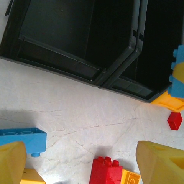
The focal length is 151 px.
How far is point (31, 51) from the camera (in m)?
0.136
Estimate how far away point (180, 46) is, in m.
0.182
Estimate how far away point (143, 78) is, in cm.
27.7
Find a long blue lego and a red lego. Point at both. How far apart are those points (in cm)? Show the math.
Long blue lego: pixel (6, 139), depth ≈ 13.1 cm
Red lego: pixel (106, 172), depth ≈ 20.2 cm
Difference across the image ≈ 12.0 cm
Depth difference = 20.2 - 13.1 = 7.1 cm
Total distance = sqrt(difference across the image^2 + depth difference^2) = sqrt(12.0^2 + 7.1^2) = 13.9 cm
